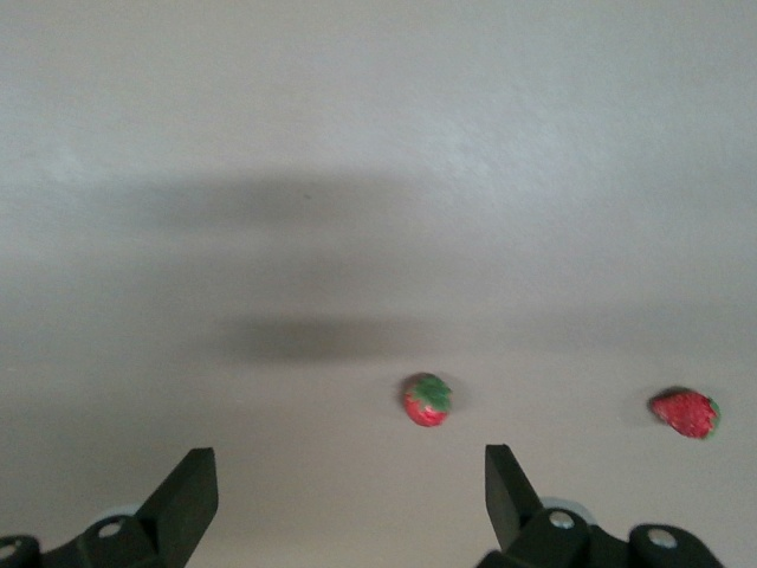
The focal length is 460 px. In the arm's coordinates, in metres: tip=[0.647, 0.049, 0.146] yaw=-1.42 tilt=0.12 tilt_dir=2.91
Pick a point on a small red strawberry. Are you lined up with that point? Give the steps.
Small red strawberry: pixel (687, 411)
Spot straight below the gripper: (372, 325)
Offset right in the image ~ 0.203 m
Offset up in the image ~ -0.053 m
Image right, in the arm's axes = (cos(yaw), sin(yaw)) = (cos(-1.42), sin(-1.42)) = (0.150, -0.989)
Image up, in the arm's axes = (-sin(yaw), cos(yaw)) = (0.989, 0.150)
Move = offset right * image right + offset up * image up = 0.203 * (0.150, -0.989) + (-0.053) * (0.989, 0.150) = (-0.022, -0.209) m
Goal = tip + move = (0.647, 0.049) + (-0.022, -0.209) = (0.625, -0.160) m
Distance to move = sqrt((-0.022)**2 + (-0.209)**2) = 0.210 m
Lined up (within 0.02 m)? 0.210 >= 0.02, so no
